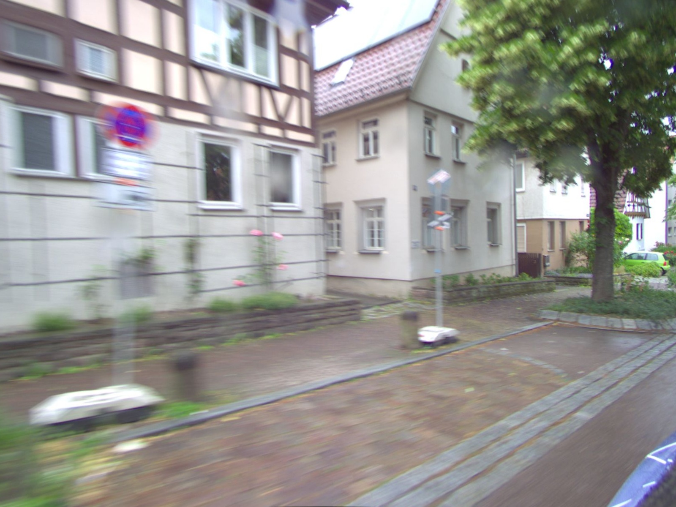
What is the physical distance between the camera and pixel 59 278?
5.41 m

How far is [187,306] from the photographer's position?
6681 millimetres

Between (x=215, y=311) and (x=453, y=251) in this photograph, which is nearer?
(x=215, y=311)

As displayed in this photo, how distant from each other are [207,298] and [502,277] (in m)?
11.4

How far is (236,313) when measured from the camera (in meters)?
6.76

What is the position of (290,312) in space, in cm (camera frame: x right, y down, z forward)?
(-81, 95, 705)

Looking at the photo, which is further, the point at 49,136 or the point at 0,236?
the point at 49,136

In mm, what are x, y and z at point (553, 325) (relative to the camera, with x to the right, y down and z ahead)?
(4206, 1363, 8363)

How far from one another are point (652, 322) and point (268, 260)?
7.43 metres

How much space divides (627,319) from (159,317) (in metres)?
8.53

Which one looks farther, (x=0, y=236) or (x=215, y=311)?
(x=215, y=311)

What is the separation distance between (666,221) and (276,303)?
162 ft

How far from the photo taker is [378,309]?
988 cm

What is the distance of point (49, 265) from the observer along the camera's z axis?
5.31m

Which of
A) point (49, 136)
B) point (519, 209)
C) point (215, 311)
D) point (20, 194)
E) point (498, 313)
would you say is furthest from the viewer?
point (519, 209)

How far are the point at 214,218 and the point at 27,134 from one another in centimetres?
279

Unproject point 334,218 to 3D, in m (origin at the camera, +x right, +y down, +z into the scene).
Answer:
(-0.13, -1.32, 16.32)

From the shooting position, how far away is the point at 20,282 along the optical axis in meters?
5.08

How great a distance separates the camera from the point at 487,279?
13156mm

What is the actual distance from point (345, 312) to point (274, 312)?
1.72 m

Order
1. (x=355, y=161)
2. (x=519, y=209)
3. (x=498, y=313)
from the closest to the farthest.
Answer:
1. (x=498, y=313)
2. (x=355, y=161)
3. (x=519, y=209)

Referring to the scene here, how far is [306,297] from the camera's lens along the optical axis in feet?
26.9

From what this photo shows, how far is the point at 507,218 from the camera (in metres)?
15.6
